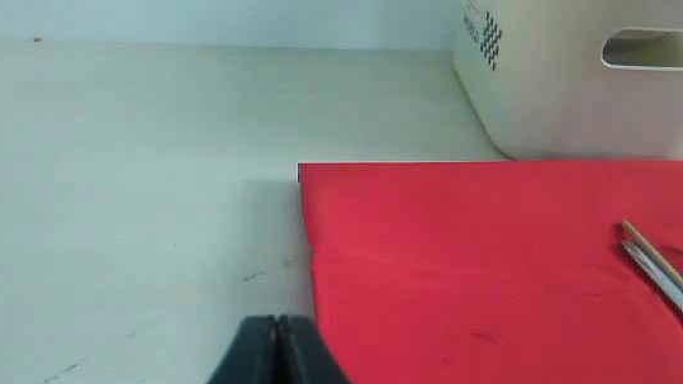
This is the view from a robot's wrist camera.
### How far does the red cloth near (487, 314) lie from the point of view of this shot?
34.8 centimetres, roughly.

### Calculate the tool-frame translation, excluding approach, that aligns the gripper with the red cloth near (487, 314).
Shift 11.6 centimetres to the right and 11.3 centimetres down.

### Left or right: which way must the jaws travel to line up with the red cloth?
The red cloth? right.

